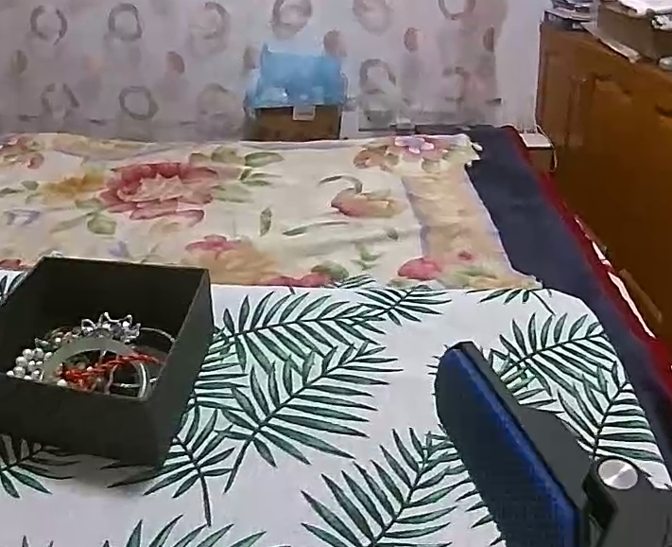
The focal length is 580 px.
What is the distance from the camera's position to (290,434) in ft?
1.10

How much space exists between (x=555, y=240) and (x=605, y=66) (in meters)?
0.95

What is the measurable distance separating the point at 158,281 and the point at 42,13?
2.06 meters

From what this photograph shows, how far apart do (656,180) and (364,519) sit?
5.026 feet

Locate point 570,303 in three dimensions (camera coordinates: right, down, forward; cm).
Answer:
(19.2, 2.9, 44.7)

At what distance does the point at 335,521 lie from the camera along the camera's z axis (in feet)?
0.94

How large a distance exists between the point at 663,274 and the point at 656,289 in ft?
0.18

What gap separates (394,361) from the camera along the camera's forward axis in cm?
39.6

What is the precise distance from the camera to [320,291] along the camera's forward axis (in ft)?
1.50

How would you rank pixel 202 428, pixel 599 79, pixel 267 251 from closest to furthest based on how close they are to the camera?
pixel 202 428 → pixel 267 251 → pixel 599 79

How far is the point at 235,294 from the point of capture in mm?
450

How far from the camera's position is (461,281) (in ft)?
3.24

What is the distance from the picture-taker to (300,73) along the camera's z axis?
2.07 m

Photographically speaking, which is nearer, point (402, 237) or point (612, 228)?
point (402, 237)

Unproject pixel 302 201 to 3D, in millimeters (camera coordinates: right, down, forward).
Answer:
(-71, -156, 1255)

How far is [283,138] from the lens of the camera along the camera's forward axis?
1984 mm

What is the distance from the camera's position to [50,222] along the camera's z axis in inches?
43.86

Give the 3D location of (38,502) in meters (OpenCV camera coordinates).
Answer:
(-0.154, 0.133, 0.274)

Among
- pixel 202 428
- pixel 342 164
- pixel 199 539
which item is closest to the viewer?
pixel 199 539

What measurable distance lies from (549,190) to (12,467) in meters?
1.23

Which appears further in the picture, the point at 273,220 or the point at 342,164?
the point at 342,164

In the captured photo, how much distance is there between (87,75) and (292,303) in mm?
2006

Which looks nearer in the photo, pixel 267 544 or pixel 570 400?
pixel 267 544
